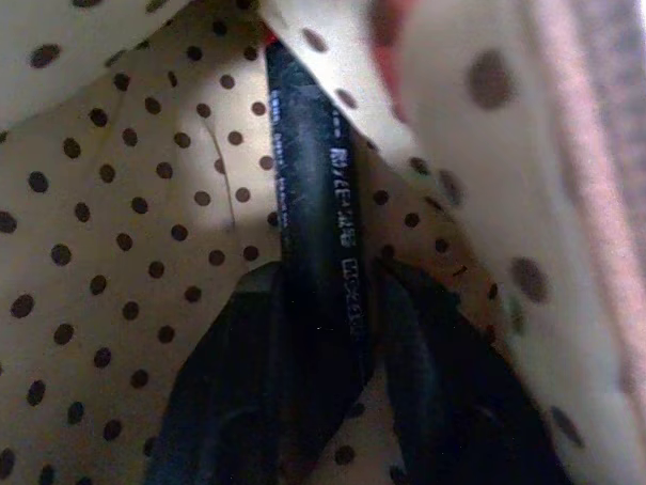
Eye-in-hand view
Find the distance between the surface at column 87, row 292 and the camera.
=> roughly 3.6 in
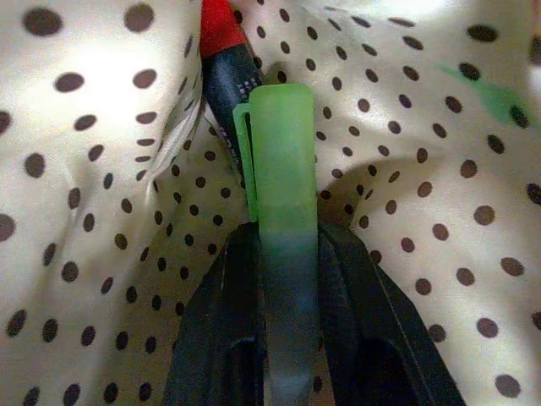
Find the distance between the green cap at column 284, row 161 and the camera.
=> roughly 3.2 in
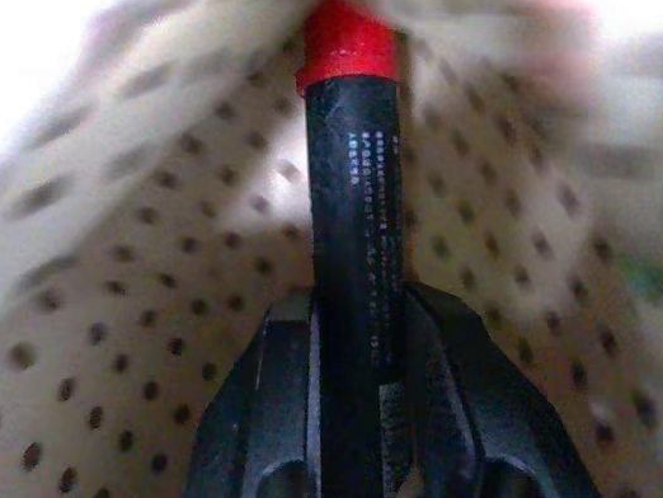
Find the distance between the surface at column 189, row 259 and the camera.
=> roughly 4.3 in
